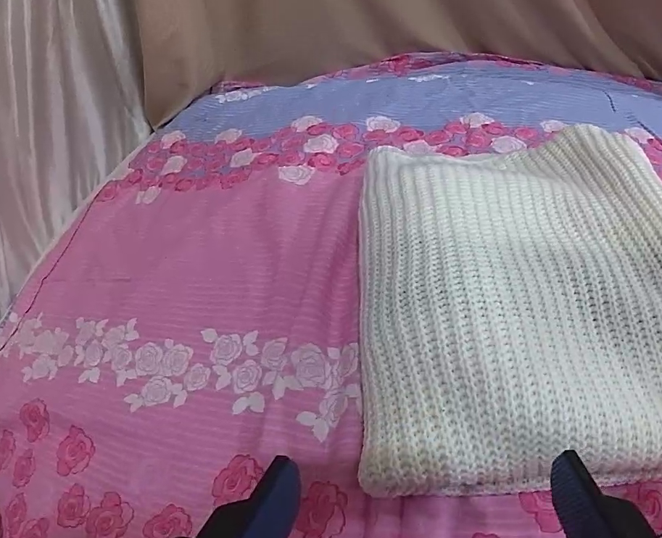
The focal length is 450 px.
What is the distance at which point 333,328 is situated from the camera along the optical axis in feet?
1.009

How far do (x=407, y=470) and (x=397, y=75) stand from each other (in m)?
0.577

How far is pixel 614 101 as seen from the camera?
49.9 cm

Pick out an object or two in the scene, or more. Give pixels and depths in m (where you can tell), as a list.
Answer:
- white knitted sweater (541, 320)
- pink rose bedspread (171, 276): 0.382 m

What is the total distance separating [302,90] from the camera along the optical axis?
605 millimetres

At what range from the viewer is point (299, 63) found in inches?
25.62

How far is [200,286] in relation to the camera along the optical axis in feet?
1.196

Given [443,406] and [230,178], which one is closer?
[443,406]

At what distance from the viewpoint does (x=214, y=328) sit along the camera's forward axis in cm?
32.8

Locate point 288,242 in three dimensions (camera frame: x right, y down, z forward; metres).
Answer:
(-0.036, -0.023, 0.383)

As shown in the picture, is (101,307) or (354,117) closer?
(101,307)

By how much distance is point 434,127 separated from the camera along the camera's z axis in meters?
0.480

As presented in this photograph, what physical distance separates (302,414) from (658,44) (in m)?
0.679

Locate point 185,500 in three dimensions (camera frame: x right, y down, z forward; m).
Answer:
(-0.093, 0.132, 0.235)

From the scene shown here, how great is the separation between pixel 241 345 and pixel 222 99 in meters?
0.466

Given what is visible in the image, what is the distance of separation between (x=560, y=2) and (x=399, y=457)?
24.72 inches

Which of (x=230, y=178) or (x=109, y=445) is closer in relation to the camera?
(x=109, y=445)

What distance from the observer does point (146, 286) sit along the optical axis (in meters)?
0.380
